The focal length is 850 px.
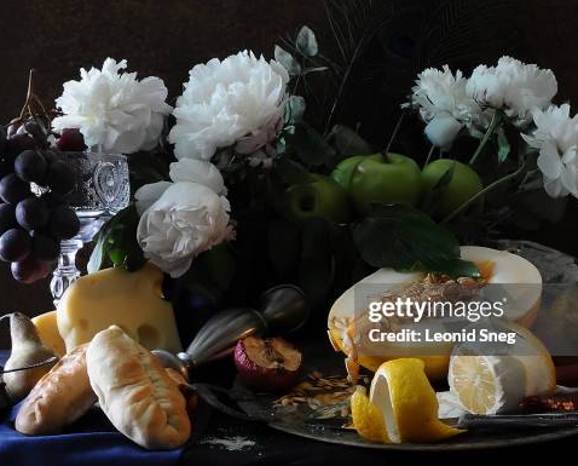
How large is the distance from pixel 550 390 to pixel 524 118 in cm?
38

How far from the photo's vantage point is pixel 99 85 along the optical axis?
88cm

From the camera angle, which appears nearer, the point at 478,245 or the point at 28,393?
the point at 28,393

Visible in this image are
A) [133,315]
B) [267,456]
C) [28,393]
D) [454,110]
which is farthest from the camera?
[454,110]

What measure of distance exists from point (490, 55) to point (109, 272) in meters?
0.70

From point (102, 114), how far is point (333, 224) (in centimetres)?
27

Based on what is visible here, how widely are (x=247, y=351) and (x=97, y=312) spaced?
18 centimetres

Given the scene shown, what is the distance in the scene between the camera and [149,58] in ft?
4.40

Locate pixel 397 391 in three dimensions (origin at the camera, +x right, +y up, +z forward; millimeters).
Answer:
(73, -107, 578)

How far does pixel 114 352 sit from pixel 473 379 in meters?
0.27

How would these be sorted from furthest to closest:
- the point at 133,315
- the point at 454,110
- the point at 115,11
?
the point at 115,11
the point at 454,110
the point at 133,315

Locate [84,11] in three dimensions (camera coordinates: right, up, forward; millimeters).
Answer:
(-324, 349, 1335)

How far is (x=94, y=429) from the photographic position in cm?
63

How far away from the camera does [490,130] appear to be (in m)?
0.96

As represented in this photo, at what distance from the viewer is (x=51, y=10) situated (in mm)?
1333

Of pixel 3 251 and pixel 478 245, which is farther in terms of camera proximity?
pixel 478 245

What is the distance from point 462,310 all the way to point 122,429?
1.01 feet

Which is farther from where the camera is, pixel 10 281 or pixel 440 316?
pixel 10 281

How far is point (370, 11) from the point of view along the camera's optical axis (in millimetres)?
1162

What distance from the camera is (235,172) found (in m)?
0.90

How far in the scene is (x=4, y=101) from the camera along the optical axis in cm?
134

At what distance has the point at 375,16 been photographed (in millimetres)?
1160

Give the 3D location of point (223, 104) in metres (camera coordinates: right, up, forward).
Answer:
(-0.07, 0.13, 0.85)
